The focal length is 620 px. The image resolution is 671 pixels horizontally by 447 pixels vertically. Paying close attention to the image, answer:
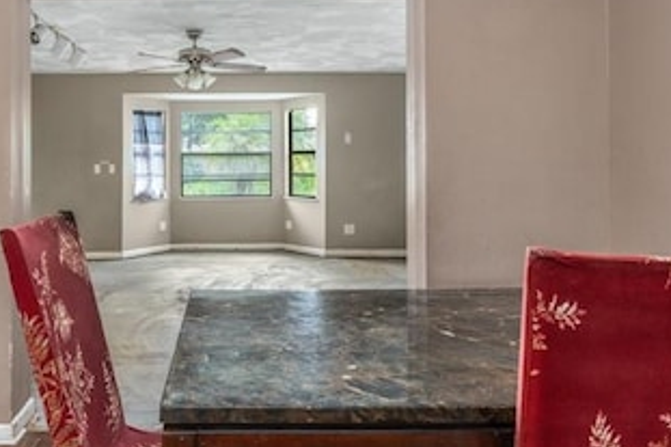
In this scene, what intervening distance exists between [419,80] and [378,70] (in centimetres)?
489

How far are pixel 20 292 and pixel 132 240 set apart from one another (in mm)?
6595

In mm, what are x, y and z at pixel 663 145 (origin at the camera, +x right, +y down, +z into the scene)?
(1179, -300, 2437)

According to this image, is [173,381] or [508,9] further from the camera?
[508,9]

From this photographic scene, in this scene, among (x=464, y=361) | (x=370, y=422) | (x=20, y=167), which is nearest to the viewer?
(x=370, y=422)

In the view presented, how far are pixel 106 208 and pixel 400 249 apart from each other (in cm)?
363

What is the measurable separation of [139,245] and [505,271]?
5717mm

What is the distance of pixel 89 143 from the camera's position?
714 cm

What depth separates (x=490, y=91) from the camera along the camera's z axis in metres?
2.67

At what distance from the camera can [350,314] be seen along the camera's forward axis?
1.71m

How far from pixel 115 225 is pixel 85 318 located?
6.23m

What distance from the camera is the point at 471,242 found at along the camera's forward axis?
273 cm

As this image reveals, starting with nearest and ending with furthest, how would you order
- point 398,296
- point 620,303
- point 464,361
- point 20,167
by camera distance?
point 620,303
point 464,361
point 398,296
point 20,167

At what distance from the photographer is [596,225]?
2793 mm

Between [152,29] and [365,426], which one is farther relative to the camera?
[152,29]

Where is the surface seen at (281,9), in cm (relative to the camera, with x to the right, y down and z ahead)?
(-41, -158, 441)

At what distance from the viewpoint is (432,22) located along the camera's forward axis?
261cm

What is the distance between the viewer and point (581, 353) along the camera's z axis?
34.8 inches

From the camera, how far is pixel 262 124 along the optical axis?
811cm

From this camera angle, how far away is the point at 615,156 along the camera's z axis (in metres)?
2.72

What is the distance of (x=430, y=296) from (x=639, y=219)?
1138mm

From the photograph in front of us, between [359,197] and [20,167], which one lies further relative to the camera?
[359,197]

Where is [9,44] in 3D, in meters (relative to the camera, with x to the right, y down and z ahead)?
(-1.35, -0.74, 2.33)
